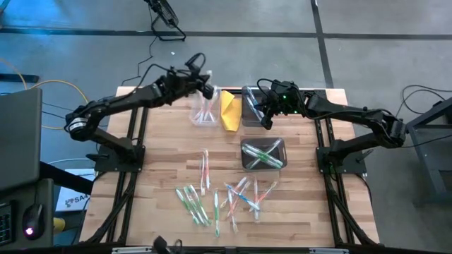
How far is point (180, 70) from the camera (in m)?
0.73
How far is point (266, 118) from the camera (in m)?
0.85
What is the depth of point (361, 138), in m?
0.80
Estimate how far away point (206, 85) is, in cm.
82.3
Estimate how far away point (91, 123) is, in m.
0.67
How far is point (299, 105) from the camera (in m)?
0.77
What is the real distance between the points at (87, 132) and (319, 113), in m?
0.73
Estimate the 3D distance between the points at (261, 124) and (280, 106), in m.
0.10
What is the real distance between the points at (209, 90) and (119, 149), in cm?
42.7
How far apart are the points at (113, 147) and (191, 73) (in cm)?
40.7
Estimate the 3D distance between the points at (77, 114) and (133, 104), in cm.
16.6
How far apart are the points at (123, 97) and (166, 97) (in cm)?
13.1
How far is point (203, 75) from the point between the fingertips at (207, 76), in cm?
3.0
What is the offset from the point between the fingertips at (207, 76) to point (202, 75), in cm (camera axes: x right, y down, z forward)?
-2.0, 0.3, -2.6
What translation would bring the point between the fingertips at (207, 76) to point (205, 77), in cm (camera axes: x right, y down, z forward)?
-0.6, 1.3, -3.1
